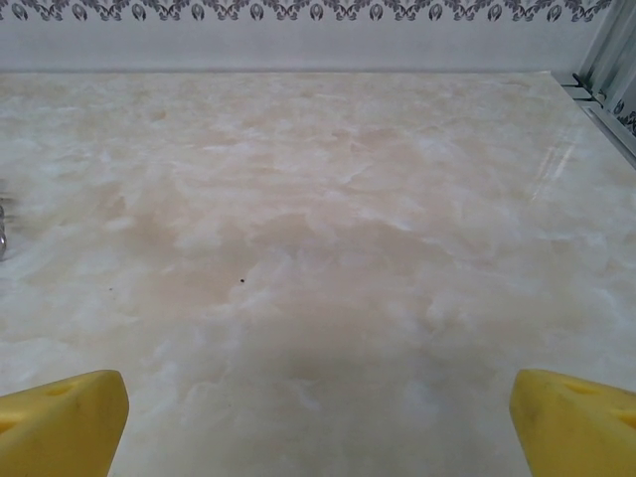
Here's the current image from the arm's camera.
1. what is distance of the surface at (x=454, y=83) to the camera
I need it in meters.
0.374 meters
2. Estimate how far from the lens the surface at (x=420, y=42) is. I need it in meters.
0.410 meters
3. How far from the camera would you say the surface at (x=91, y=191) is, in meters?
0.267 meters
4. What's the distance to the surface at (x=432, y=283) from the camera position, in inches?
8.4 inches
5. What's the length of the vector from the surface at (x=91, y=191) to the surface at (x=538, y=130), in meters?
0.346 meters
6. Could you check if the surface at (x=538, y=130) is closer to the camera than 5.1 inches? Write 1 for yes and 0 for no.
0
